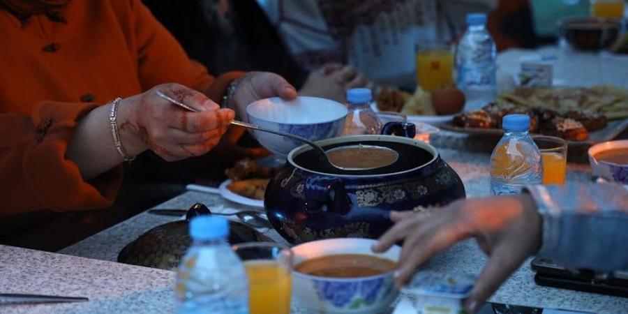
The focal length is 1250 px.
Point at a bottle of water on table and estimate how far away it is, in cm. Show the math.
Location: (476, 63)
Opposite edges: (475, 13), (478, 108)
Size in the image = sqrt((478 - 475)^2 + (108 - 13)^2) = 95 px
Physical size: about 18.3 cm
Distance = focal length * physical size / size in the image = 1250 * 18.3 / 95 = 240.8 cm
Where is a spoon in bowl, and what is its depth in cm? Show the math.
Location: (252, 127)
Opposite edges: (156, 92), (345, 169)
Size in the image = sqrt((345 - 156)^2 + (169 - 92)^2) = 204 px
Physical size: about 25.8 cm
Distance = focal length * physical size / size in the image = 1250 * 25.8 / 204 = 158.1 cm
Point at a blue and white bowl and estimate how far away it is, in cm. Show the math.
Location: (296, 121)
Opposite edges: (250, 123), (346, 116)
Size in the image = sqrt((346 - 250)^2 + (123 - 116)^2) = 96 px
Physical size: about 13.8 cm
Distance = focal length * physical size / size in the image = 1250 * 13.8 / 96 = 179.7 cm
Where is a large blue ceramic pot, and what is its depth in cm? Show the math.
Location: (356, 191)
Opposite edges: (266, 208), (454, 172)
Size in the image = sqrt((454 - 266)^2 + (208 - 172)^2) = 191 px
Physical size: about 23.1 cm
Distance = focal length * physical size / size in the image = 1250 * 23.1 / 191 = 151.2 cm
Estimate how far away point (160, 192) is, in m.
2.25
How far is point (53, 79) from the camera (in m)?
1.93
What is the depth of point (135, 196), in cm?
219.9
